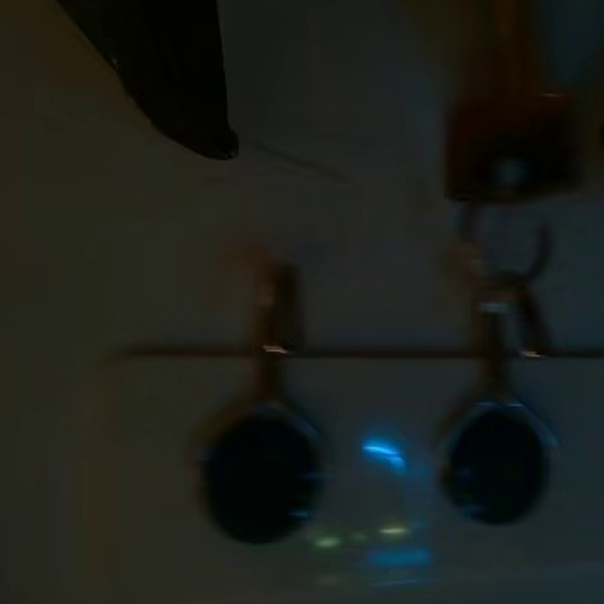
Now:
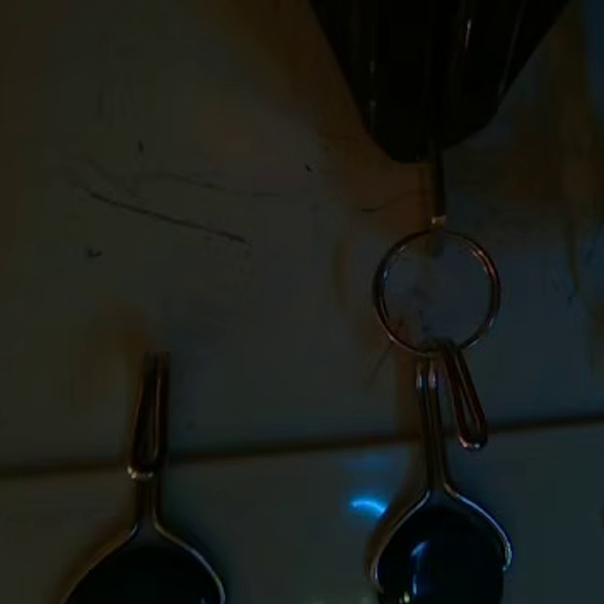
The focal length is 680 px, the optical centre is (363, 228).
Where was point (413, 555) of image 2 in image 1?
[473, 447]
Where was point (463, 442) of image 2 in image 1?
[523, 360]
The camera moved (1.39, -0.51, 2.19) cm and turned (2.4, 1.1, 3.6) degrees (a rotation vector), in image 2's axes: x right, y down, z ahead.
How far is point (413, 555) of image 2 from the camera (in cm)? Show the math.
In image 1: (473, 447)
Lens distortion: small
Corrected for the turn = (473, 447) rotated by (-2.4, -1.1, -3.6) degrees = (476, 471)
Parallax in y = 471 - 555 = -84 px
Pixels from centre = 471 - 228 = 243 px
Depth = (focal length · move down - pixels from centre · move ahead) / parallax = (680 · (-0.51) - 243 · 2.19) / (-84) = (-346.8 - 532.17) / (-84) = -878.97 / (-84) = 10.5 cm
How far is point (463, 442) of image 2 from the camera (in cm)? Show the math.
In image 1: (523, 360)
Lens distortion: small
Corrected for the turn = (523, 360) rotated by (-2.4, -1.1, -3.6) degrees = (520, 379)
Parallax in y = 379 - 442 = -63 px
Pixels from centre = 379 - 228 = 151 px
Depth = (focal length · move down - pixels from centre · move ahead) / parallax = (680 · (-0.51) - 151 · 2.19) / (-63) = (-346.8 - 330.69) / (-63) = -677.49 / (-63) = 10.8 cm
